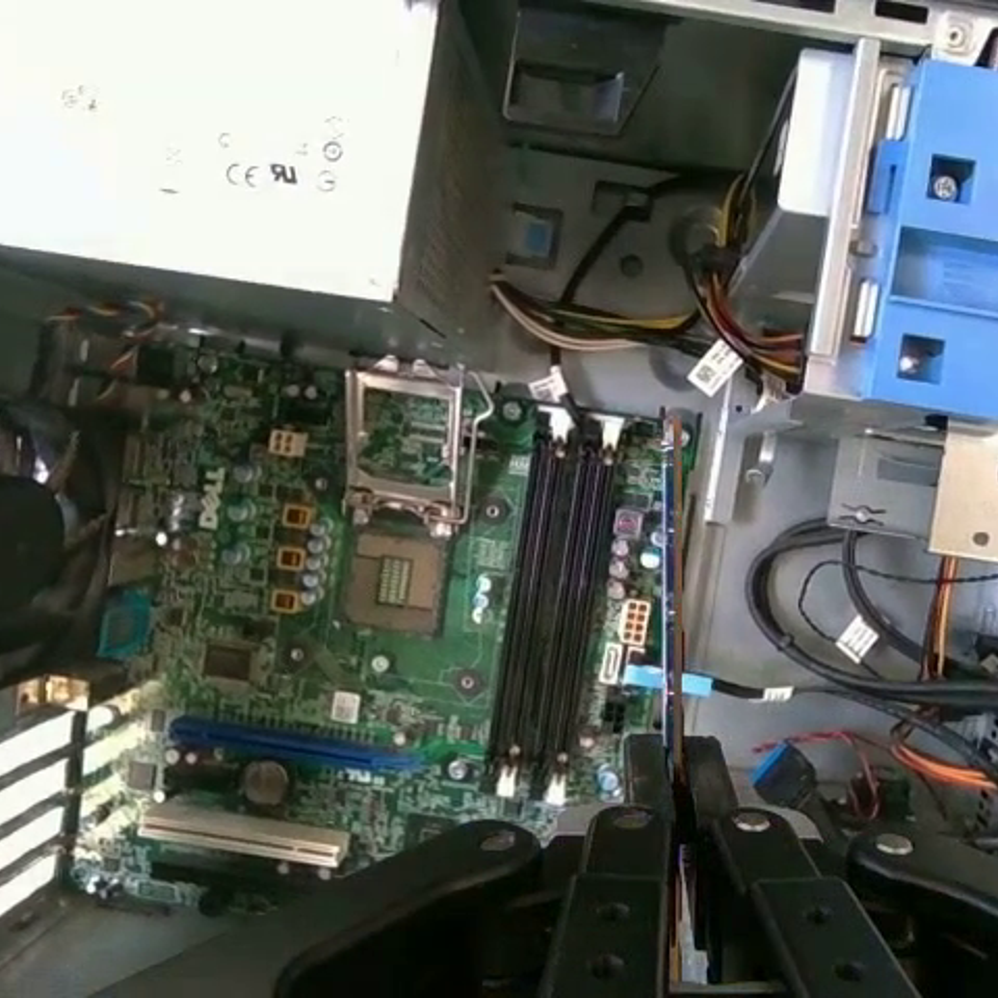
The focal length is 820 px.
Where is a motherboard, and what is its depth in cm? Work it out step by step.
Pixel: (400, 593)
Opposite edges: (148, 619), (646, 673)
Apparent span = sqrt((646 - 148)^2 + (673 - 619)^2) = 501 px
Physical span ≈ 21.8 cm
Depth = focal length * physical span / apparent span = 820 * 21.8 / 501 = 35.7 cm
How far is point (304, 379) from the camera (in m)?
0.35
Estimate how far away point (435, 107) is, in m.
0.22
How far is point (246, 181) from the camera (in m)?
0.21
